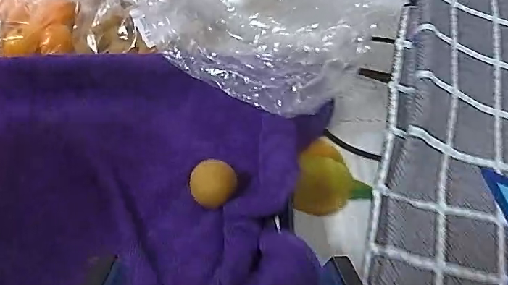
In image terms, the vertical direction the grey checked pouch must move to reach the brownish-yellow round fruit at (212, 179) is down.
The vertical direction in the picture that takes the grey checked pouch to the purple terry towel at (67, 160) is down.
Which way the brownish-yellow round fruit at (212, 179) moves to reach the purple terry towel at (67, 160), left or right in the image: left.
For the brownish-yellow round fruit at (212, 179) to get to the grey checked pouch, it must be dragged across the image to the right.
